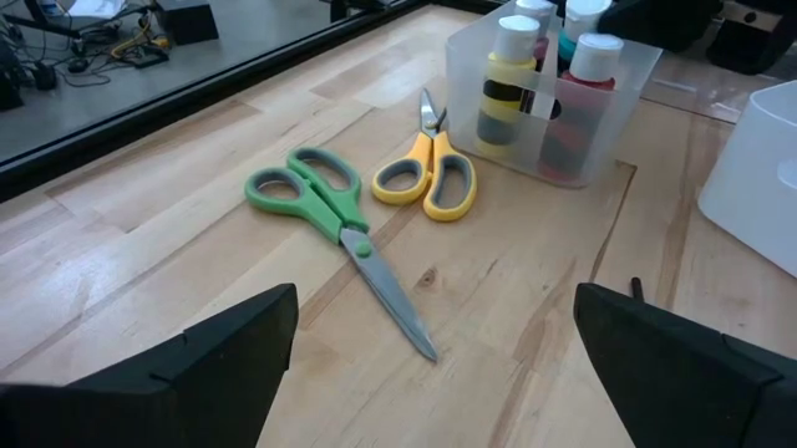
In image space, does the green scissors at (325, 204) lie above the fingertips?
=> Yes
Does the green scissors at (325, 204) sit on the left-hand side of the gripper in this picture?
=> Yes
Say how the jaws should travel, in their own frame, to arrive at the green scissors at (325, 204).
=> 0.065 m to the left, 0.026 m down and 0.175 m forward
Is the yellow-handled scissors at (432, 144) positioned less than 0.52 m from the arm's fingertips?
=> Yes
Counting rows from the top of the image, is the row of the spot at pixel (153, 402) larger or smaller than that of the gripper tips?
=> Larger
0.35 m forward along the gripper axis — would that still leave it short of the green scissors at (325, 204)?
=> No
